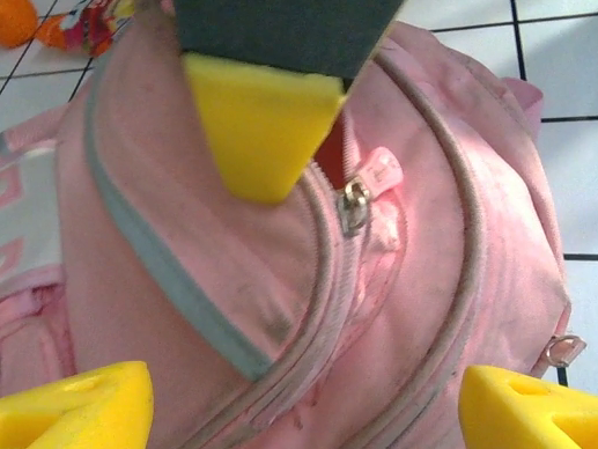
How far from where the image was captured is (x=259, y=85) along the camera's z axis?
3.60 inches

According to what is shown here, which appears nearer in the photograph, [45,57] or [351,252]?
[351,252]

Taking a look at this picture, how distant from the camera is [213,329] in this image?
0.130m

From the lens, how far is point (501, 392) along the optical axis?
0.078 m

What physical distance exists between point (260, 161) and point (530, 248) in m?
0.105

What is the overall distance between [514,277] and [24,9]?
57.4 cm

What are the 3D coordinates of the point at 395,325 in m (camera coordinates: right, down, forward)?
(0.029, 0.031, 0.138)

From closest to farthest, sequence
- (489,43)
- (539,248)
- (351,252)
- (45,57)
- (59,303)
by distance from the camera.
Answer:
(351,252)
(539,248)
(59,303)
(489,43)
(45,57)

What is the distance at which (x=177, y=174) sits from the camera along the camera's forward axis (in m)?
0.137

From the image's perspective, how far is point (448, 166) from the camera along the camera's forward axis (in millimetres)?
152

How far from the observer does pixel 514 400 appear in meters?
0.075

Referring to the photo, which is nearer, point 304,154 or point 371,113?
point 304,154

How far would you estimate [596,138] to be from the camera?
0.285 m

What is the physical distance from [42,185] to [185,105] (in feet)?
0.535

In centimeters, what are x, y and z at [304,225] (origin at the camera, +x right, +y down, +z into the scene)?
(0.1, 0.0, 11.9)

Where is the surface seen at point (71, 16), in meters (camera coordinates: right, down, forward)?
(-0.232, -0.211, 0.459)

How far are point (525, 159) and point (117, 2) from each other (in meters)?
0.416

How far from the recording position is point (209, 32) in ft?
0.284

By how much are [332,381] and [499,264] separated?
0.213ft

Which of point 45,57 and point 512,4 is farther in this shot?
point 45,57

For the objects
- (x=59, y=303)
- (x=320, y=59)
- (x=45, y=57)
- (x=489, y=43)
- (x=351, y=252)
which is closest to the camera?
(x=320, y=59)

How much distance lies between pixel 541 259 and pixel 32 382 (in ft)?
0.683

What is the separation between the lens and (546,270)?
0.158 meters
